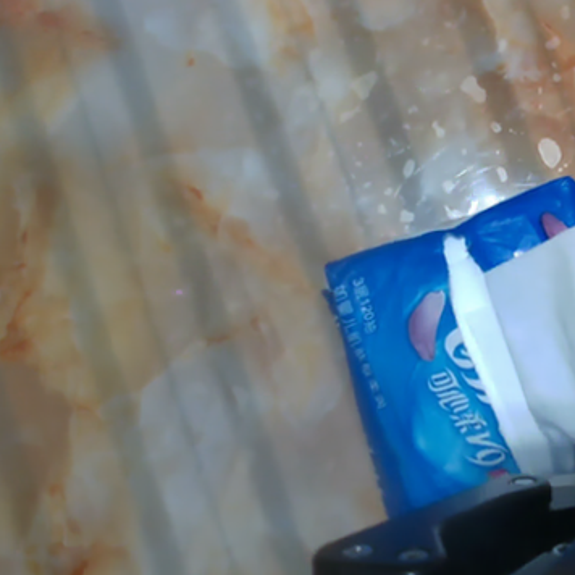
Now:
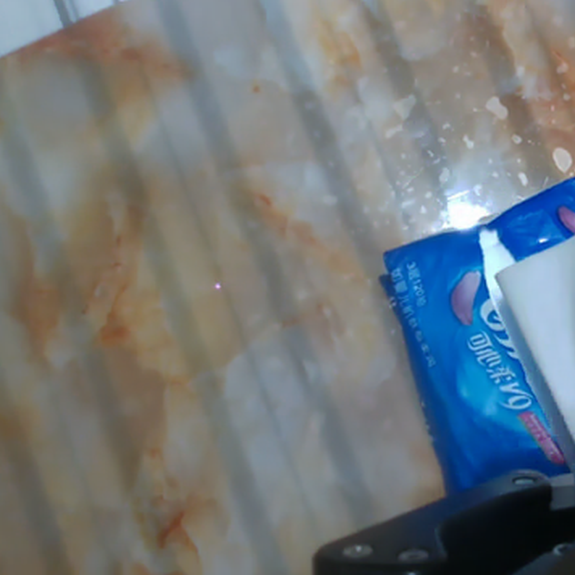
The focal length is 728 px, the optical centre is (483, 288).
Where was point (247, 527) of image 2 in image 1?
out of view
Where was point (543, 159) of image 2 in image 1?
[526, 151]
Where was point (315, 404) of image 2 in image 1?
[246, 438]
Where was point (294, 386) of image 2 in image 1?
[222, 416]
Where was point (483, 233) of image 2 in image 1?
[449, 240]
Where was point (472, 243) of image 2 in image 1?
[435, 253]
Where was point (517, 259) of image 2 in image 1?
[487, 270]
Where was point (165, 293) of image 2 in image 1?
[75, 300]
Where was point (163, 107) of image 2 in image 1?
[82, 81]
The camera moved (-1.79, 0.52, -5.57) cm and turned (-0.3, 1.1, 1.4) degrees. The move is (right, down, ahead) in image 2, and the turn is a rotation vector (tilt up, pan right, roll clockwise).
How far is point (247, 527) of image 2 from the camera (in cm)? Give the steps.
Same point in image 1: out of view, so can't triangulate
Estimated depth ≈ 33.2 cm
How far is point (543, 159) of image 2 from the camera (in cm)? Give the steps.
Same point in image 1: (526, 151)
Lens distortion: small
Corrected for the turn = (526, 151) rotated by (0.3, -1.1, -1.4) degrees = (509, 146)
Parallax in x = 509 − 543 = -34 px
Pixels from centre = 509 − 483 = 26 px
Depth = (focal length × move right − pixels from centre × move ahead) / parallax = (728 × (-1.79) − 26 × (-5.57)) / (-34) = (-1303.12 − (-144.82)) / (-34) = -1158.3 / (-34) = 34.1 cm
